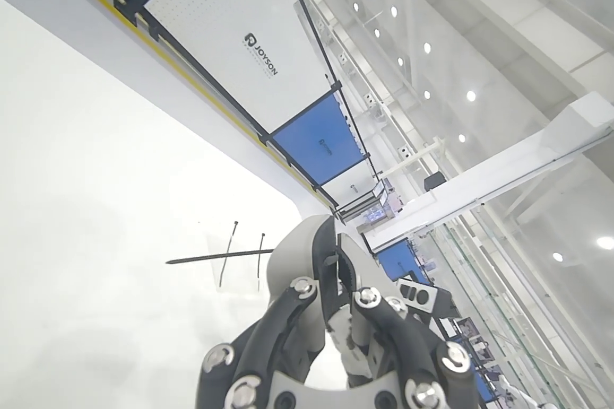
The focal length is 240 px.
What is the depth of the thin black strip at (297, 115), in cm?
234.8
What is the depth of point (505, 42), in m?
2.695
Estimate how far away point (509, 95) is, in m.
2.841
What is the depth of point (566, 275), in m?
3.300
